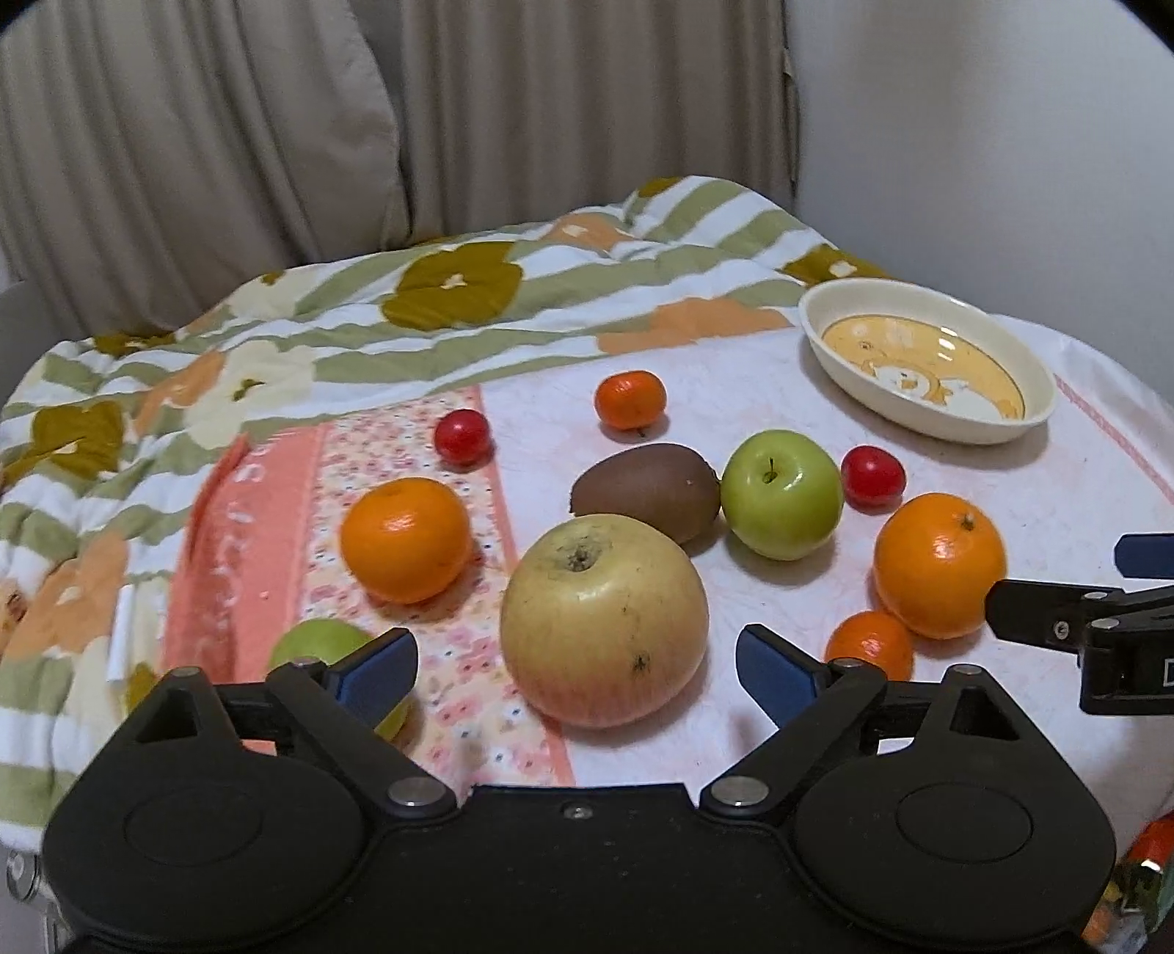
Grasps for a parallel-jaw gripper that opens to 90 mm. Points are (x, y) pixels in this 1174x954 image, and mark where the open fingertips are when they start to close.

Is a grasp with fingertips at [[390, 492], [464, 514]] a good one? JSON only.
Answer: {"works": false, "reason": "misses"}

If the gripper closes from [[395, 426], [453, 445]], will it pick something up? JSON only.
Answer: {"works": false, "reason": "finger_hits_object"}

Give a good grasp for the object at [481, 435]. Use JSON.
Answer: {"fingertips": [[419, 462], [511, 434]]}

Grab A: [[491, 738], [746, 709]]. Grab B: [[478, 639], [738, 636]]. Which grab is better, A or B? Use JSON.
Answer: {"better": "B", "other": "slips"}

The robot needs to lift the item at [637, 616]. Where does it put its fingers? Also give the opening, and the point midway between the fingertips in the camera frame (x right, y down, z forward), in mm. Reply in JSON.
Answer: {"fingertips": [[476, 644], [735, 619]], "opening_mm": 89, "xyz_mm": [10, 42, 181]}

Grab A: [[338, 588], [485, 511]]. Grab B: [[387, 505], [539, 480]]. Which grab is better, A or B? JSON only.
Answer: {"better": "A", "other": "slips"}

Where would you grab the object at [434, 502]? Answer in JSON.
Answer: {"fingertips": [[340, 566], [500, 553]]}

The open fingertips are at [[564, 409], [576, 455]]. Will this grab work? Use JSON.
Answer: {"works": false, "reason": "misses"}

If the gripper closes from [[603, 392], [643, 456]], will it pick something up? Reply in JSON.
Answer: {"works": true}

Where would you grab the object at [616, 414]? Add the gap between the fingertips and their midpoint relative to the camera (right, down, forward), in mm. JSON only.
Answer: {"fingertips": [[586, 424], [674, 408]], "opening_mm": 51, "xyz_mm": [30, -52, 301]}

